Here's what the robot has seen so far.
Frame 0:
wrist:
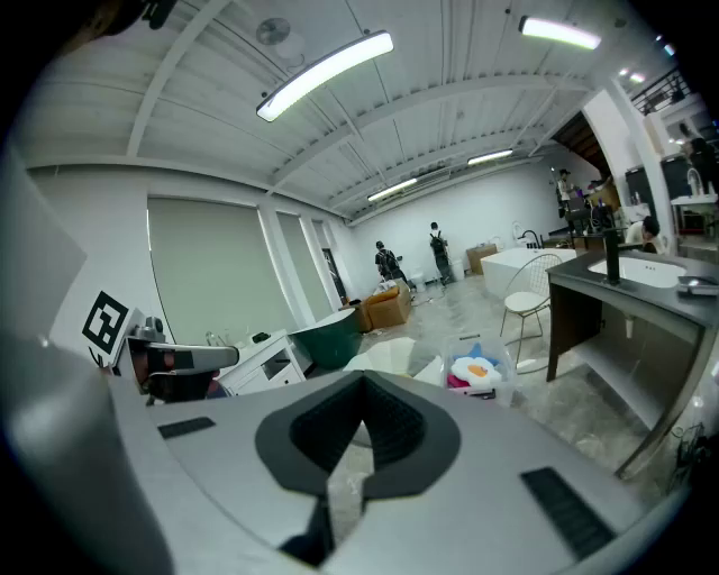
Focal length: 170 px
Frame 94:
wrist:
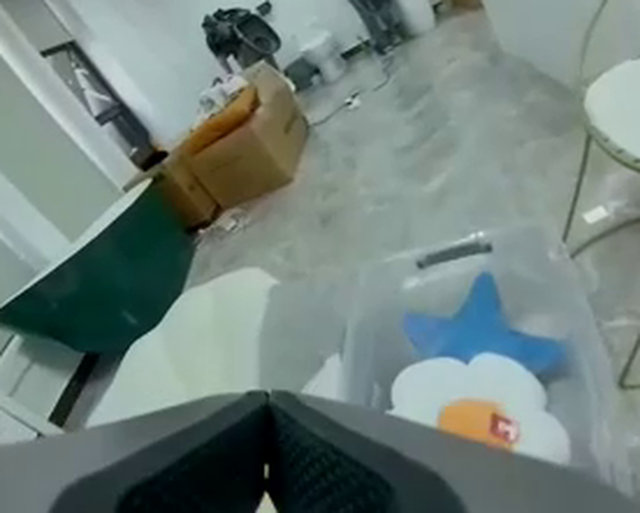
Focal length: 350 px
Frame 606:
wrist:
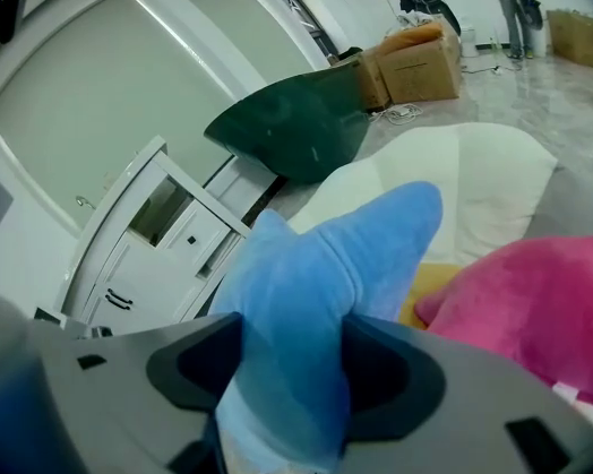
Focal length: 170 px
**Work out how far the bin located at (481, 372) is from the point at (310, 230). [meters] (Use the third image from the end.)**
3.36 metres.

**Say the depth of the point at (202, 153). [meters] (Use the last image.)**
1.14 metres.

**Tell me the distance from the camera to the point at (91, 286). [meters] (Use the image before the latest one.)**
1.29 metres.

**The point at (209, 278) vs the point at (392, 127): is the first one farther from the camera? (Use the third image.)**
No.

